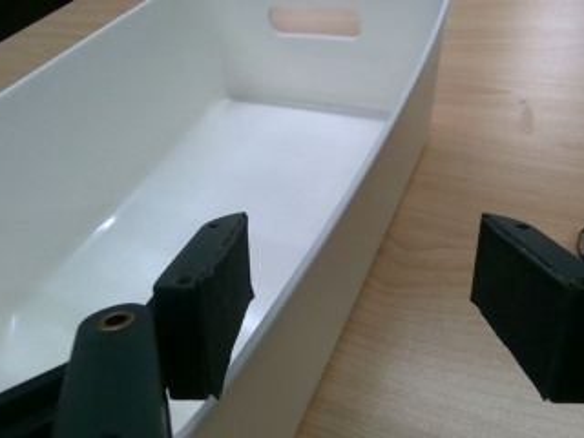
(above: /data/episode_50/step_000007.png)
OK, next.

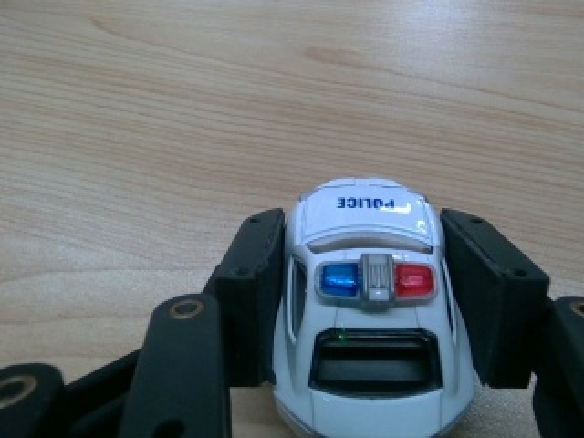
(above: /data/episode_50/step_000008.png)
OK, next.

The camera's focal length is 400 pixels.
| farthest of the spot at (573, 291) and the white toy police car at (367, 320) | The spot at (573, 291) |
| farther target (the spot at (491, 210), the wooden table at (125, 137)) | The wooden table at (125, 137) |
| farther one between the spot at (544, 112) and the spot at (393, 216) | The spot at (544, 112) |
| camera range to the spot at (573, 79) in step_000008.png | 136 millimetres |
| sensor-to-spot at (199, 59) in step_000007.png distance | 318 millimetres |
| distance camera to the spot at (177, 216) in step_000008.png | 125 millimetres |
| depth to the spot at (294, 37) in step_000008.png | 158 millimetres |
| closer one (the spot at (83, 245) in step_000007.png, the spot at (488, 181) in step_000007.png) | The spot at (488, 181) in step_000007.png |
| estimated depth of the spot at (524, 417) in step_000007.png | 149 millimetres |
